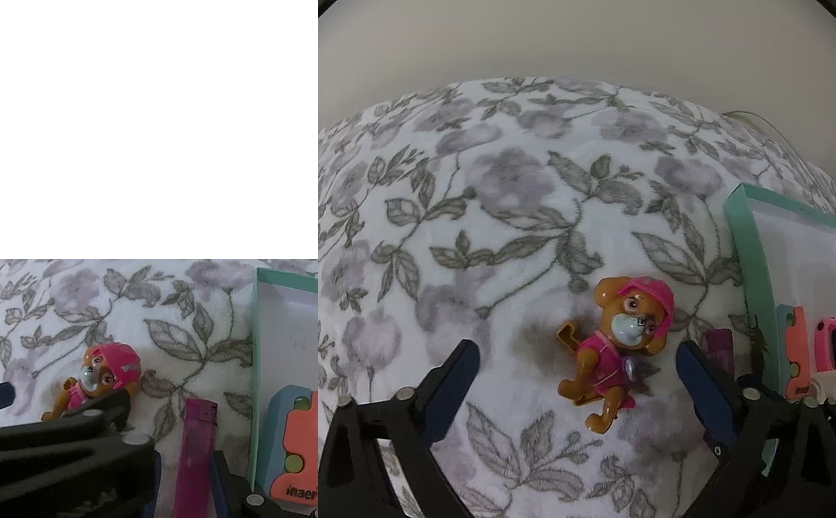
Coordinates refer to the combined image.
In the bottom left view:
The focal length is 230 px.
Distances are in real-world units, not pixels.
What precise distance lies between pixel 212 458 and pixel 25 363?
0.19m

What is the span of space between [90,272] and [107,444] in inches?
9.29

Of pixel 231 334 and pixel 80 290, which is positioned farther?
pixel 80 290

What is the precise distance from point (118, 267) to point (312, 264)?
0.729 feet

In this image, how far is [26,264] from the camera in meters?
0.29

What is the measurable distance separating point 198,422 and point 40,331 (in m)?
0.18

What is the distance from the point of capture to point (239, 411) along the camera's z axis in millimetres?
142

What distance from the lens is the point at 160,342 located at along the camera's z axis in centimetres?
17.4

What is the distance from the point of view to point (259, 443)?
0.375 feet

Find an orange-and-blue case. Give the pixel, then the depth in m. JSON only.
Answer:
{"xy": [302, 451], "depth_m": 0.097}

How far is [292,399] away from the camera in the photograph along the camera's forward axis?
0.12 meters

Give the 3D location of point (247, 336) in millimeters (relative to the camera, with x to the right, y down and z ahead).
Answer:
(67, -41, 163)

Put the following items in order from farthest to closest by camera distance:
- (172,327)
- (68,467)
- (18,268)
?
(18,268) → (172,327) → (68,467)

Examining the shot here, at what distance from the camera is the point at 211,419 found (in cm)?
13.2

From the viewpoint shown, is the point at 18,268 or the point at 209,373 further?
the point at 18,268

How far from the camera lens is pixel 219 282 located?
0.623 feet

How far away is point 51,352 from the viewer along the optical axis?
19.3 centimetres

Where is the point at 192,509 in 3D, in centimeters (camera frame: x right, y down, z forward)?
(1.8, 6.8, 11.4)
